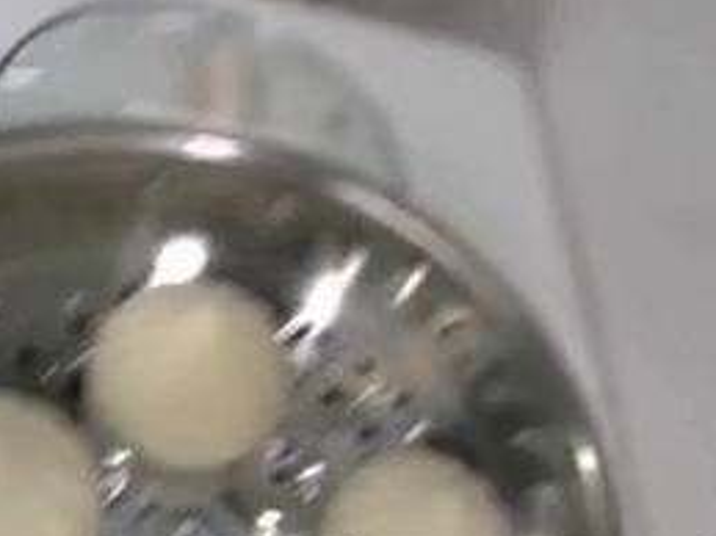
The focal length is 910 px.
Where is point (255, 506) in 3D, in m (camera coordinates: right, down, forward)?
(-0.040, 0.095, 0.362)

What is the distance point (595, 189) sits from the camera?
0.725m

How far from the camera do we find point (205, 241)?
0.412m

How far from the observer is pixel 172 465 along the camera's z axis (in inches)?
13.95

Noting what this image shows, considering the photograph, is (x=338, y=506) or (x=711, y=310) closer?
(x=338, y=506)

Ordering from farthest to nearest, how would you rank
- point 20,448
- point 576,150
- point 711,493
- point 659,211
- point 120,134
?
point 576,150, point 659,211, point 711,493, point 120,134, point 20,448

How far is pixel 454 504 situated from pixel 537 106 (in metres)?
0.564

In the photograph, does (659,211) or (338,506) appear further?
(659,211)

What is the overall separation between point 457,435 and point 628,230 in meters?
0.338

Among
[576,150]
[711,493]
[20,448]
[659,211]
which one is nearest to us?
[20,448]

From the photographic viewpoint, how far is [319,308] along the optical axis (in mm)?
419

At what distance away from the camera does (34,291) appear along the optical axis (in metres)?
0.395

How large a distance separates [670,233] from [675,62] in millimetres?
128

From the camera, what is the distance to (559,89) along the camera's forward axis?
815 millimetres

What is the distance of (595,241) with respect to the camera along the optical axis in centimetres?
71.2

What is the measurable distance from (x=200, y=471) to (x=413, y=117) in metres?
0.464

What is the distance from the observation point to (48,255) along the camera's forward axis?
0.399 metres

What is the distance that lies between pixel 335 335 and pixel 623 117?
389mm

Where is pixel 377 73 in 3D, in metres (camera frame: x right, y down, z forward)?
(0.020, -0.162, 0.786)

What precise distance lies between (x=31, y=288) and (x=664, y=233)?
41.9 cm

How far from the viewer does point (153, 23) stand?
2.413ft

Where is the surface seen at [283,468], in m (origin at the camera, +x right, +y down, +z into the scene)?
(-0.030, 0.083, 0.374)

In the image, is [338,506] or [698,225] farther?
[698,225]
